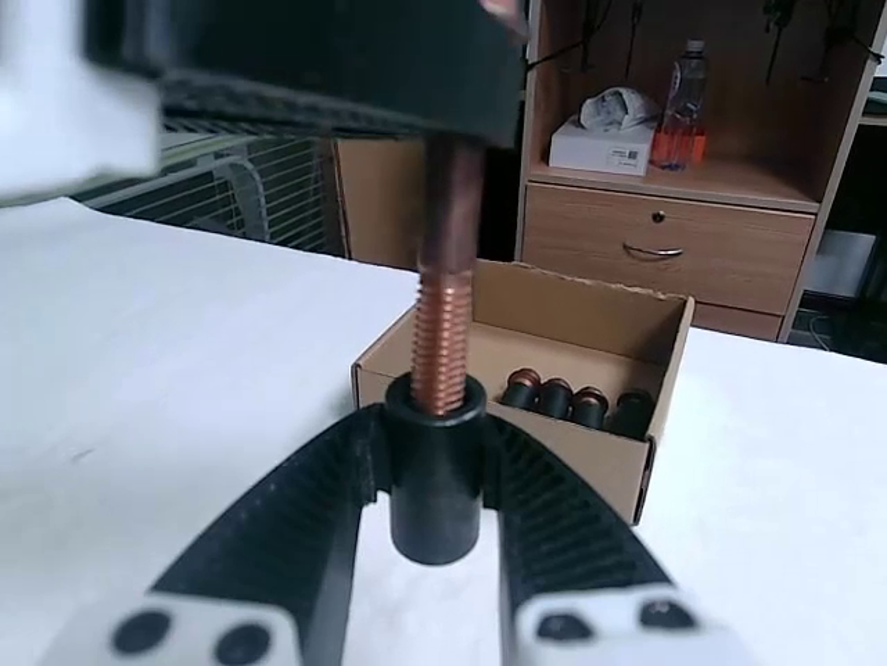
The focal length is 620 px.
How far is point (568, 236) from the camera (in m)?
1.223
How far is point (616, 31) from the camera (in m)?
1.249
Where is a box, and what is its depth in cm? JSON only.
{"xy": [577, 146], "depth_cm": 121.2}
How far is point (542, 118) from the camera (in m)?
1.240
